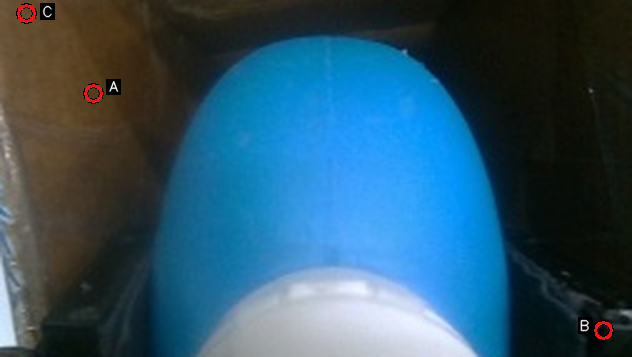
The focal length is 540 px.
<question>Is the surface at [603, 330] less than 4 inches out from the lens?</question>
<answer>Yes.</answer>
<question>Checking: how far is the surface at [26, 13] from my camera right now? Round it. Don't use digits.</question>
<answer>Three inches.</answer>
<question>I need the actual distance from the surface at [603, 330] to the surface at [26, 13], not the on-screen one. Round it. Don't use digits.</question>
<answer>Four inches.</answer>
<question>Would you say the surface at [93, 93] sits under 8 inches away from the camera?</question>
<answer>Yes.</answer>
